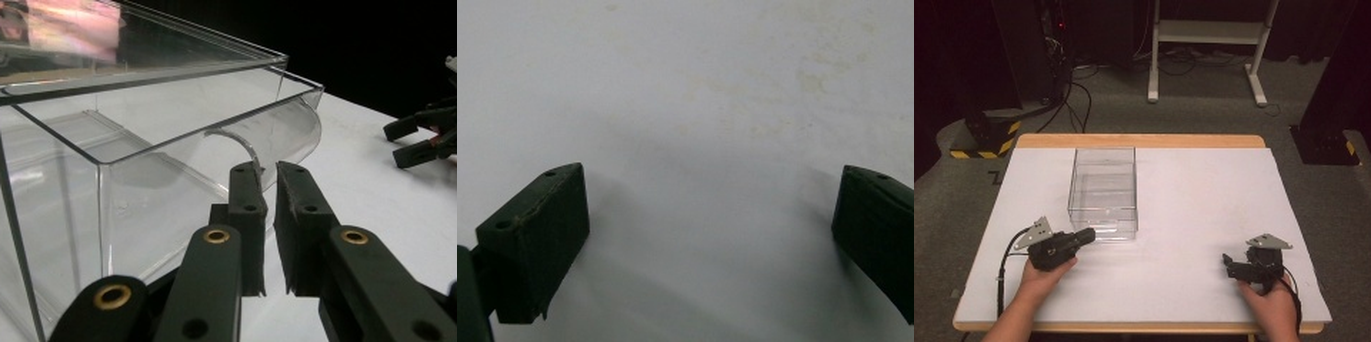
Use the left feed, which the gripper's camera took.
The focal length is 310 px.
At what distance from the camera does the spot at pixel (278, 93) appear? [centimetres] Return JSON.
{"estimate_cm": 19.3}
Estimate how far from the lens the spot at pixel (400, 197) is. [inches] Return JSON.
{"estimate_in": 11.9}
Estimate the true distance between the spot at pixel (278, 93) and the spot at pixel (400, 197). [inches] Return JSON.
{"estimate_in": 7.6}
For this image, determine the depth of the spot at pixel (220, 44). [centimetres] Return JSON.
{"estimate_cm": 20.8}
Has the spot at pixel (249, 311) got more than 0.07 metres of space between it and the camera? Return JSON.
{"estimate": true}
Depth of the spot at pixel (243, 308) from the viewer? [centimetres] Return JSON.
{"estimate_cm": 16.7}
